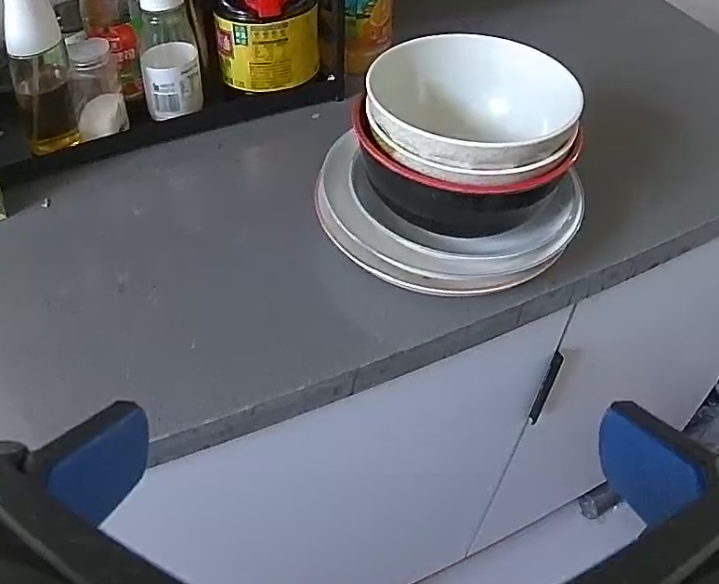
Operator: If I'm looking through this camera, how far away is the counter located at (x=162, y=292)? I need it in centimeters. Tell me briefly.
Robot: Somewhere near 50.9 centimetres.
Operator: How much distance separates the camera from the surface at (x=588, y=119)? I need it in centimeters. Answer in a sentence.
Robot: The camera is 68.6 centimetres from the surface at (x=588, y=119).
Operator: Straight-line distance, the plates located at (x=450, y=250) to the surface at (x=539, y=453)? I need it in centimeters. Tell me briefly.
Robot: Best guess: 45.5 centimetres.
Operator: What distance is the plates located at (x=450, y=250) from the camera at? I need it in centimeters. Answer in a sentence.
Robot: It's about 48.0 centimetres away.
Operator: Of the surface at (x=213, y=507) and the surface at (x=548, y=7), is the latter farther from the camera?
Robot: Yes
